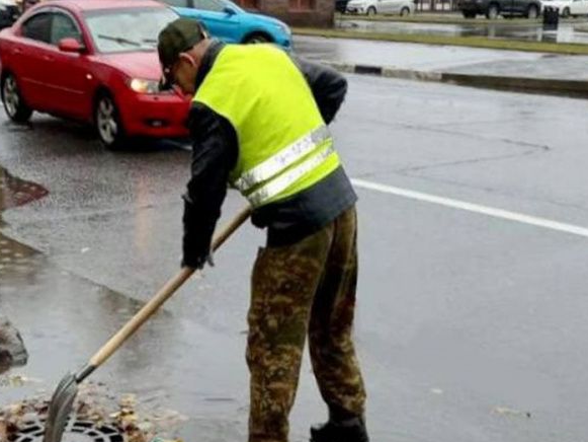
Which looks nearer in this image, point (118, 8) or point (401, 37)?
point (118, 8)

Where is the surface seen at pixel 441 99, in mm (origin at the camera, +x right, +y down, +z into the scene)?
(2149, -1759, 16295)

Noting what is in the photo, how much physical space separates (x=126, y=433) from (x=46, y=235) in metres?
3.67

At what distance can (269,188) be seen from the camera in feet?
12.8

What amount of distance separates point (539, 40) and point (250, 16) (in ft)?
35.8

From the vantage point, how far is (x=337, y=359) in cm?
433

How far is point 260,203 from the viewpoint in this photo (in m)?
3.94

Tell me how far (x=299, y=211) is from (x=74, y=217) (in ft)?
16.1

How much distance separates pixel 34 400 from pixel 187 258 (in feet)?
4.39

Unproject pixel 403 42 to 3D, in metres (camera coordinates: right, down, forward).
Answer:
(2.97, -4.86, 30.48)

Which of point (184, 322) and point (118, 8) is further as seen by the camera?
point (118, 8)

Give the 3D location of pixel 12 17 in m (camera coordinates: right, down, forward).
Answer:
(-9.34, -6.73, 36.82)

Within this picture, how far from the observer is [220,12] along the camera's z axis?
979 inches

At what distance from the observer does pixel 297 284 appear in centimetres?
396

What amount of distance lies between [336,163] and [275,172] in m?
0.31

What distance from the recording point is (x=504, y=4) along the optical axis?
5679 cm

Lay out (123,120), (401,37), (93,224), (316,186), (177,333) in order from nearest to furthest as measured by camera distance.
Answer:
(316,186)
(177,333)
(93,224)
(123,120)
(401,37)

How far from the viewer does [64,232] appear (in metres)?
8.02

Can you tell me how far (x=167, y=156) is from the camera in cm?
1124

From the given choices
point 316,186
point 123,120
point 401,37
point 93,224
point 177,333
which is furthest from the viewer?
point 401,37

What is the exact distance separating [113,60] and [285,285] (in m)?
8.31

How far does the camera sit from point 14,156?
1132 centimetres

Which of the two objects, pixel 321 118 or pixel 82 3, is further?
pixel 82 3
